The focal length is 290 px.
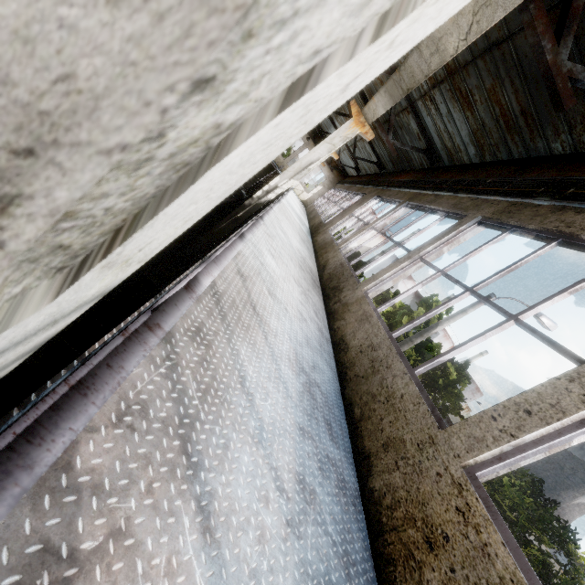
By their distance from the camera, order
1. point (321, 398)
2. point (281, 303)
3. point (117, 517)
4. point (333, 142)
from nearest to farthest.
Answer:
point (117, 517), point (321, 398), point (281, 303), point (333, 142)

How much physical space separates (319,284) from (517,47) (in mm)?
5967

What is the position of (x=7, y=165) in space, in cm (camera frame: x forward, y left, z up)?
(31, 30, 13)

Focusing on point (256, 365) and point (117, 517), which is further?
point (256, 365)

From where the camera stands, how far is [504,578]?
1748 millimetres

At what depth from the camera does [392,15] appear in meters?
0.37

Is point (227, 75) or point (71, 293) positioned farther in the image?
point (71, 293)

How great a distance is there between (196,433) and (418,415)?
93.9 inches

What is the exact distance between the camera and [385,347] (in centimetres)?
417

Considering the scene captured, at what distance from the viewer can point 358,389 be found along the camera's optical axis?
3811mm

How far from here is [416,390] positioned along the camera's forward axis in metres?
3.24

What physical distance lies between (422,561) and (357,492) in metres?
0.71

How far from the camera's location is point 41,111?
0.29m

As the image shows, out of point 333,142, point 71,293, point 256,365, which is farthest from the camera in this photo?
point 333,142

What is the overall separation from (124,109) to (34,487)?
1.10 meters

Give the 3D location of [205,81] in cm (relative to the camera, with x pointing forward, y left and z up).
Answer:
(30, 9, 22)

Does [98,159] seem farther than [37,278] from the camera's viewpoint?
No

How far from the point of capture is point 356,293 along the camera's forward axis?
618 cm

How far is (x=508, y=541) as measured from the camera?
191 cm

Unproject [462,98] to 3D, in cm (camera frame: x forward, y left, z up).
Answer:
(725, -423, 481)

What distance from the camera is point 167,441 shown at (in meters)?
1.30

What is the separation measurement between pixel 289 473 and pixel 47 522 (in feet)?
4.63

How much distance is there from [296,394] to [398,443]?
113 centimetres
